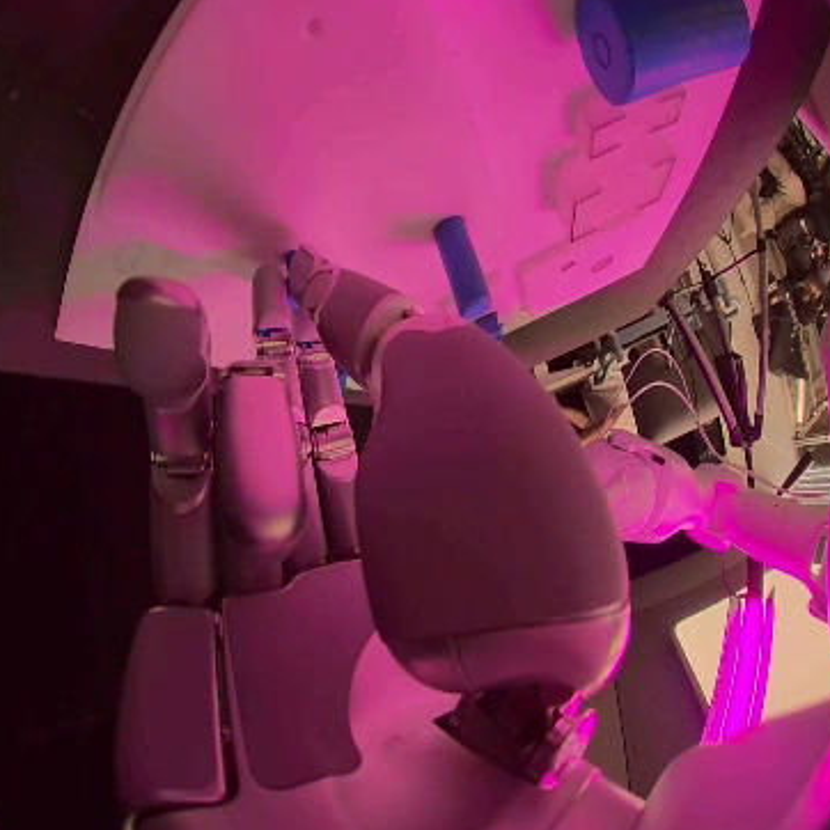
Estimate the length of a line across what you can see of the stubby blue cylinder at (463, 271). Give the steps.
Actual size ≈ 4.3 cm
Edge pixels: (447, 218), (478, 316)
Apparent size = √((478 - 447)² + (316 - 218)²) = 103 px
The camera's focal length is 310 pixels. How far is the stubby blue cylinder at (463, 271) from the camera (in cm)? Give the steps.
Depth = focal length × actual size / apparent size = 310 × 4.3 / 103 = 12.9 cm
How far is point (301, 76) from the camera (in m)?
0.079
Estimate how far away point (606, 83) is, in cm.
6.9
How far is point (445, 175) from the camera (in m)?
0.131
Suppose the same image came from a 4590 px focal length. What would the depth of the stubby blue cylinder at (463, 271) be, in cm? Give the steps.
Depth = focal length × actual size / apparent size = 4590 × 4.3 / 103 = 191.6 cm
